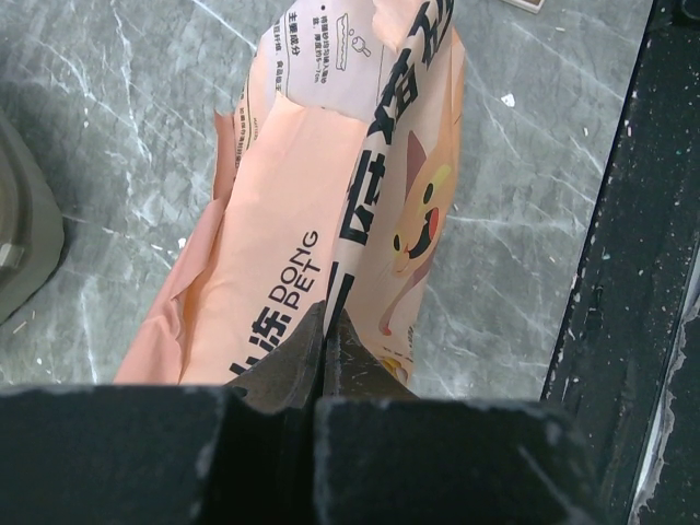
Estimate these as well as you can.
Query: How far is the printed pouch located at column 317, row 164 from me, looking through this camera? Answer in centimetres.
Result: I'd say 17.9 cm.
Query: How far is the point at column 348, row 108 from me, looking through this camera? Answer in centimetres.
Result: I'd say 18.3 cm.
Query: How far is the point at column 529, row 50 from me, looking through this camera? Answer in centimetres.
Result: I'd say 29.3 cm.
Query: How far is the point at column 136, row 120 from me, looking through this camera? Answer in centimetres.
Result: I'd say 31.3 cm.
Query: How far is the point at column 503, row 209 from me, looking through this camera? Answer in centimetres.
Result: I'd say 28.0 cm.
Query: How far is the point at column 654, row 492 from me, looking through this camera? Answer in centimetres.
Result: I'd say 24.5 cm.
